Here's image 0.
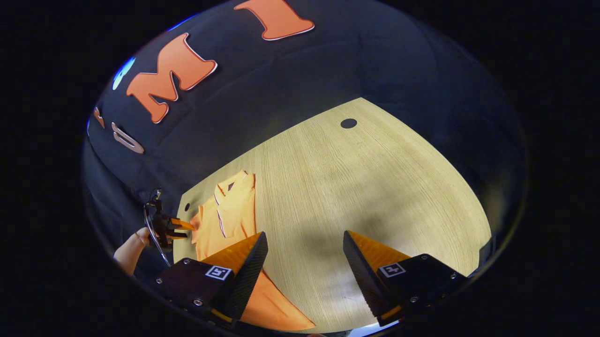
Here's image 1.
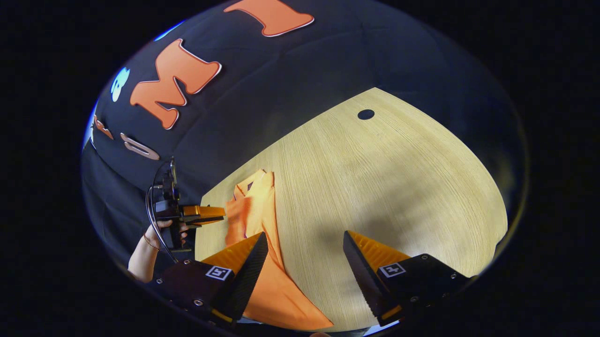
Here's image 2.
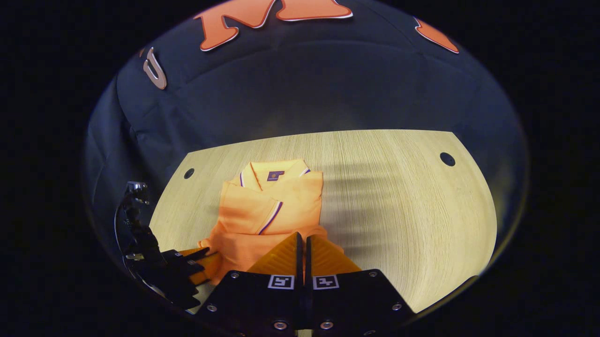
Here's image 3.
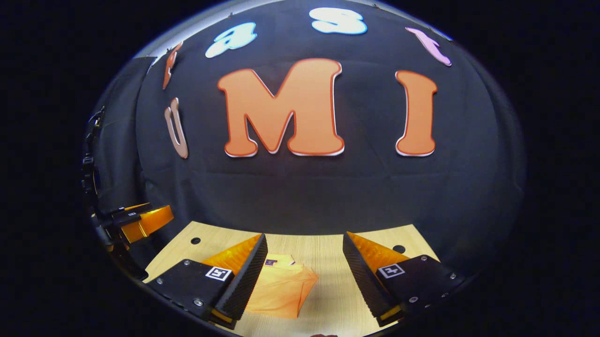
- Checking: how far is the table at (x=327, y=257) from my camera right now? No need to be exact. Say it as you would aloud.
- Forty-four centimetres
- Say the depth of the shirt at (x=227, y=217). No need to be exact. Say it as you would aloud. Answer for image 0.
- Forty-one centimetres
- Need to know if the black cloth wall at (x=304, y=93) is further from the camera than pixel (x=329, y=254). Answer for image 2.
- Yes
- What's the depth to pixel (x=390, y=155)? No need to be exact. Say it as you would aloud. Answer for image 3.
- Thirty-nine centimetres
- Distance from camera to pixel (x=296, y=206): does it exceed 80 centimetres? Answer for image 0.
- No
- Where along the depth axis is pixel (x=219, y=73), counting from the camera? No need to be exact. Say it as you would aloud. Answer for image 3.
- Thirty-four centimetres
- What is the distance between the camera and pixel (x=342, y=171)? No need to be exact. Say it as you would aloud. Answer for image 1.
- Thirty-four centimetres
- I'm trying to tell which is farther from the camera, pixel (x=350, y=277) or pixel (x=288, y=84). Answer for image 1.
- Pixel (x=288, y=84)
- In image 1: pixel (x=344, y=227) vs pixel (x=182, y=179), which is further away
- Pixel (x=182, y=179)
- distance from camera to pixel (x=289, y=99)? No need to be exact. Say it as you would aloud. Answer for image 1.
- Forty-four centimetres
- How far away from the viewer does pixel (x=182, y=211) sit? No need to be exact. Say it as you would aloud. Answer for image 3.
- Sixty-one centimetres
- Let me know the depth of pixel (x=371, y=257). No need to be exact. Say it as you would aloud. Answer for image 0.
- Nine centimetres
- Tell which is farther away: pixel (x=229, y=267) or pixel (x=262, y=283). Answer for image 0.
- Pixel (x=262, y=283)
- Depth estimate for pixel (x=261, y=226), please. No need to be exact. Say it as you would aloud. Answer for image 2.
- Twenty-six centimetres
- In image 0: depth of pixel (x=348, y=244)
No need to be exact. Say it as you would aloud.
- Twelve centimetres
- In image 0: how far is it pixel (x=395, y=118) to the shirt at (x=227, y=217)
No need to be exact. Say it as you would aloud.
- Sixty-one centimetres
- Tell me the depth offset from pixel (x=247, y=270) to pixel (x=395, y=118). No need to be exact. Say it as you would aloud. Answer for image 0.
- Twenty-seven centimetres
